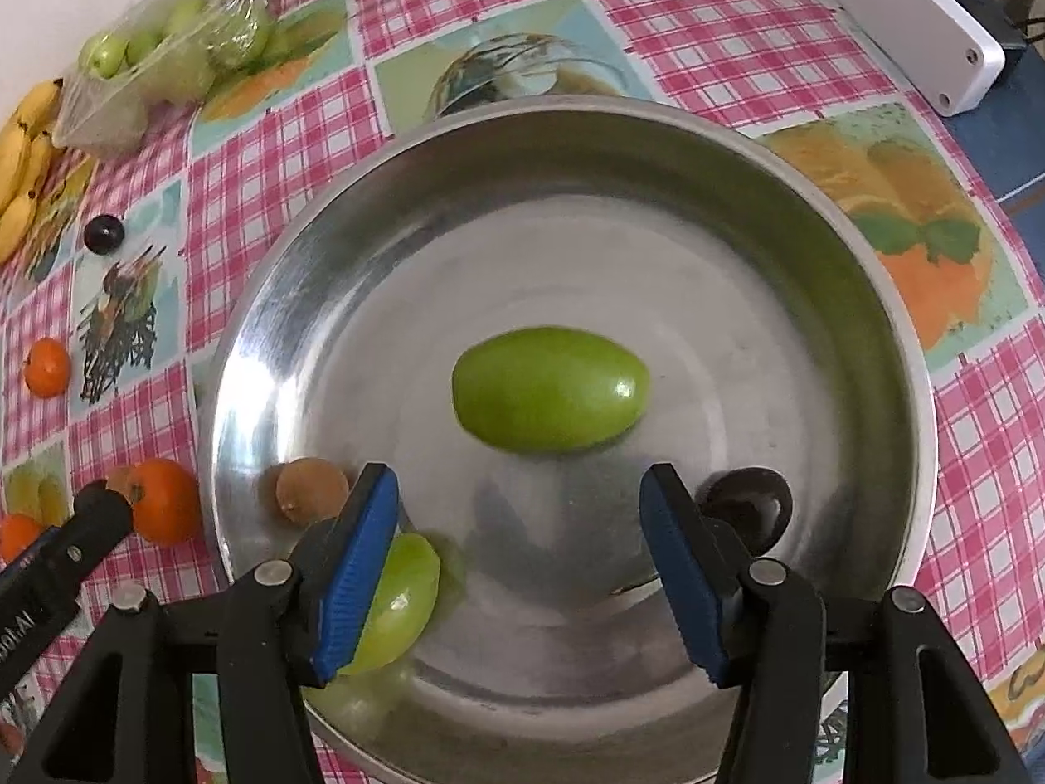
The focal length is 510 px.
If the image were flipped left-to-right, on which side of the dark plum would the green fruit at (550,390) be, right or left?
a) right b) left
Answer: a
After a quarter turn clockwise, is the dark plum below or above the brown fruit at (307,492)?
a) above b) below
Answer: b
If a vertical line swept across the image from right to left, which would it hit last: the brown fruit at (307,492) or the green fruit at (550,390)?
a) the brown fruit b) the green fruit
Answer: a
